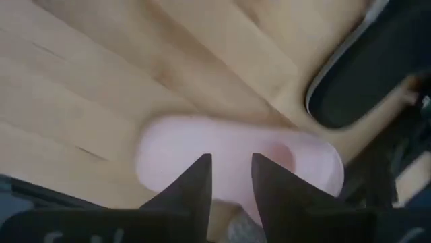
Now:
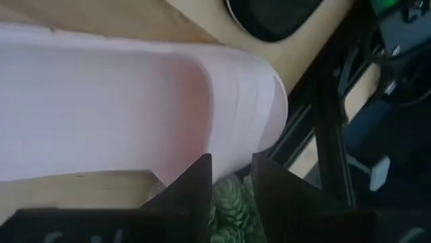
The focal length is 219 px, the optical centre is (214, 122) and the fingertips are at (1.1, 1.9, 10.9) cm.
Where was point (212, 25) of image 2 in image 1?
[293, 116]
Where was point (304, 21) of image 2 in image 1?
[360, 117]
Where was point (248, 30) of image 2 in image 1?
[318, 121]
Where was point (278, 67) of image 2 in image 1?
[338, 148]
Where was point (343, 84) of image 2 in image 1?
[395, 166]
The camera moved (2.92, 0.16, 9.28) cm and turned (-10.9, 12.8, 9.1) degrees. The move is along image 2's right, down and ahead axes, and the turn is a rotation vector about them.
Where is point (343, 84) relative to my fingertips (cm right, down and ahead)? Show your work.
Match in image 1: (395, 166)
Lens distortion: small, but there's too little parallax to triangulate reliably
Depth by eye ≈ 24.3 cm
Right of the camera ≈ 14.5 cm
Down from the camera ≈ -4.3 cm
Offset = (right, down, depth) − fingertips = (14.5, -4.3, 24.3) − (1.1, 1.9, 10.9) = (13.4, -6.2, 13.4) cm
Between the fingers? no
